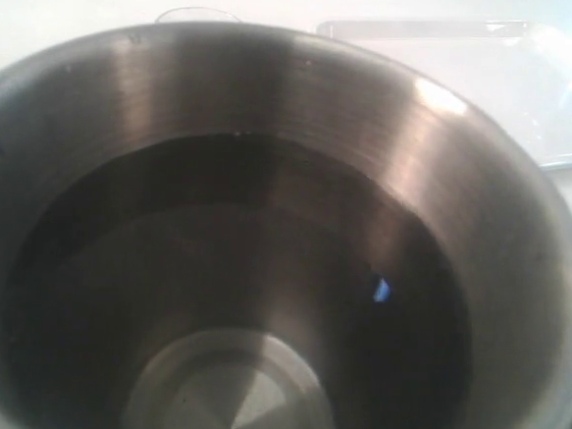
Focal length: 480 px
**Question:** what is distance of pixel (298, 22) to the camera
(Unit: centimeters)
**Answer:** 39.3 centimetres

**Question:** Do you think pixel (553, 5) or pixel (478, 105) is closer to the camera?
**Answer:** pixel (478, 105)

**Question:** Which has the larger distance to the camera, pixel (470, 78) or pixel (79, 415)?
**Answer:** pixel (470, 78)

**Question:** What depth would a depth sensor at the camera report for pixel (24, 397), in centimeters?
**Answer:** 8.4 centimetres

